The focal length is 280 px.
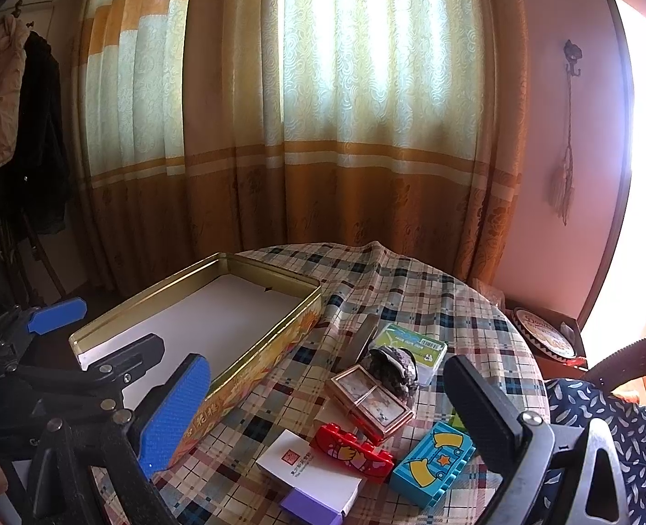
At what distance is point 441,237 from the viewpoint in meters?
0.713

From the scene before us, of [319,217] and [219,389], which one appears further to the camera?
[319,217]

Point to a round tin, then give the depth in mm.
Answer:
[542,334], 604 mm

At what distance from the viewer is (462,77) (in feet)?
1.672

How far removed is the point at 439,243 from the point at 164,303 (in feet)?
2.182

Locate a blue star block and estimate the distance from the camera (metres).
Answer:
[433, 464], 0.156 metres

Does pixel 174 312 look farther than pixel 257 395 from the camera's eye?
Yes

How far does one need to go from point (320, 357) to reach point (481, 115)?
0.612 m

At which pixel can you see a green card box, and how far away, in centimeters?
(410,343), 28.8 centimeters

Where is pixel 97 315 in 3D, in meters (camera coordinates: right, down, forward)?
(-1.280, 0.283, 1.193)

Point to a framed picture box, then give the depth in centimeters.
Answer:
(369, 402), 21.1 centimeters

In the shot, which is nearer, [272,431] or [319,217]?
[272,431]

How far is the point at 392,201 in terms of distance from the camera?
0.698m

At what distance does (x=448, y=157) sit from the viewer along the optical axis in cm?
64.0

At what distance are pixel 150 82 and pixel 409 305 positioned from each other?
1.161 m

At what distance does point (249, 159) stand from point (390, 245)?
488 mm

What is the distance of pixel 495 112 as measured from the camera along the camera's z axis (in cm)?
49.6

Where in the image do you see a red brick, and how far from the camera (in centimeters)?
(353, 453), 16.9 centimeters

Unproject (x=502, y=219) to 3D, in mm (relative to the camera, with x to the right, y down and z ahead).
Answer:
(432, -109, 575)

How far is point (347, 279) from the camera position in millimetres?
454

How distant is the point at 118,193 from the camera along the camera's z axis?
41.09 inches

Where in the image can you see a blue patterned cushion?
(622, 436)

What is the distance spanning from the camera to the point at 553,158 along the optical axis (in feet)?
1.898
